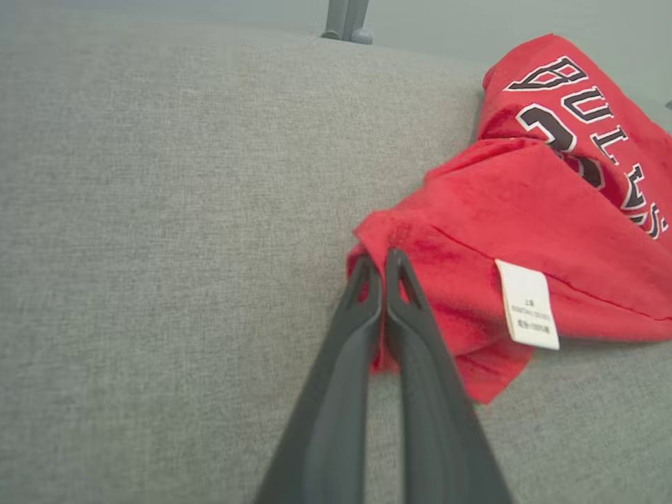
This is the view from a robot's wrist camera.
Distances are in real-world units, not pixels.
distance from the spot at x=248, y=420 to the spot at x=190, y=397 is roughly 24 millimeters
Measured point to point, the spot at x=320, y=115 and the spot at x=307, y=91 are 30 millimeters apart.
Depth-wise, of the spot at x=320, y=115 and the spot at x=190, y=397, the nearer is the spot at x=190, y=397.
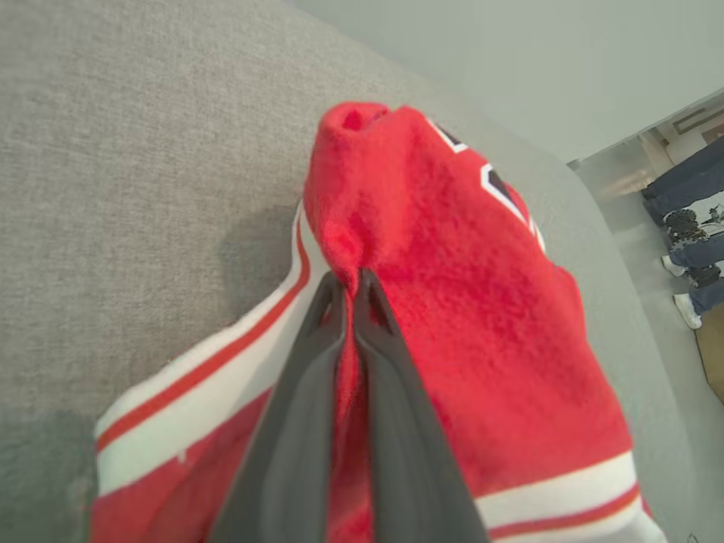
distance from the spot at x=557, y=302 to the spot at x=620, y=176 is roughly 3144 millimeters
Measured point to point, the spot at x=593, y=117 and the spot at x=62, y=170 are 1086 millimeters apart.
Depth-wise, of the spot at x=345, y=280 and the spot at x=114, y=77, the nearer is the spot at x=345, y=280.
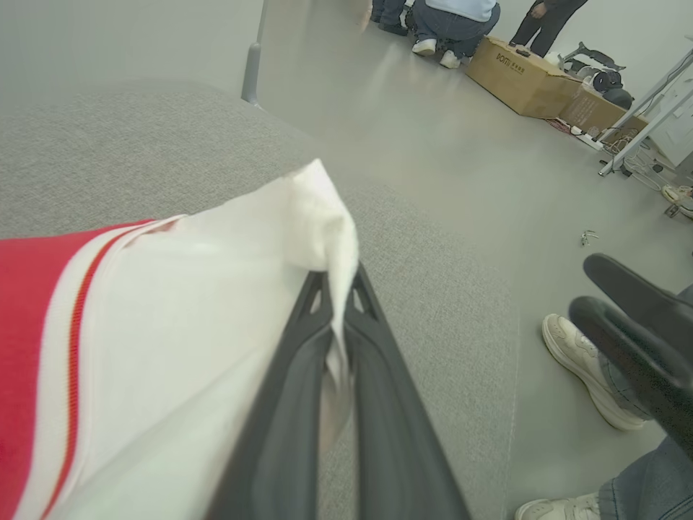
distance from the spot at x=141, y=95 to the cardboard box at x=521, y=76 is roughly 2474 millimeters
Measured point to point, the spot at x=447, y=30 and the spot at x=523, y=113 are 769 millimeters apart.
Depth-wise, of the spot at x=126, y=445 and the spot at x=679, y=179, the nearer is the spot at x=126, y=445.
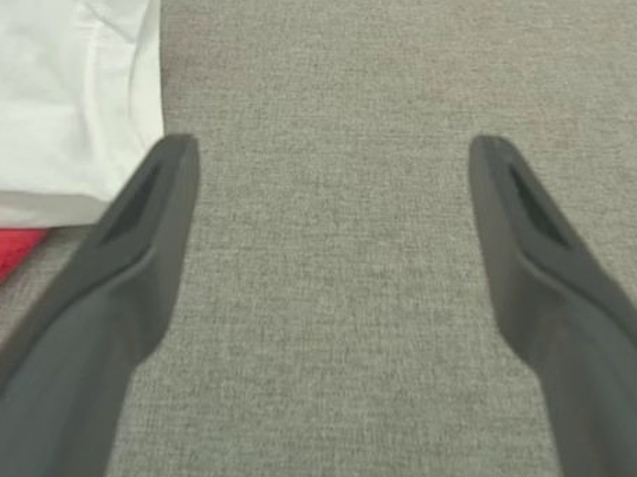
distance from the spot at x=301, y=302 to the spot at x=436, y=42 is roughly 151 millimeters
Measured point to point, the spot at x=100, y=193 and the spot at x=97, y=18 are 74 millimeters apart.
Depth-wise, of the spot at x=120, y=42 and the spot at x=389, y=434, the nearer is the spot at x=389, y=434.
